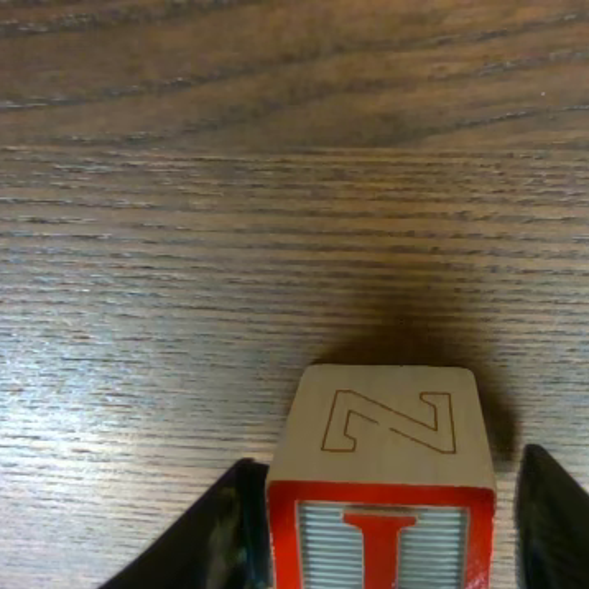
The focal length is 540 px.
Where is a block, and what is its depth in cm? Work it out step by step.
Pixel: (380, 484)
Edges: (268, 478), (494, 478)
Apparent size = 494 − 268 = 226 px
Real size ≈ 3.0 cm
Distance = focal length × real size / apparent size = 540 × 3.0 / 226 = 7.2 cm
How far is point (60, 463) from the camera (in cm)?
11.0
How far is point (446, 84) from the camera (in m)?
0.078
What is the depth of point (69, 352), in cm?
10.0
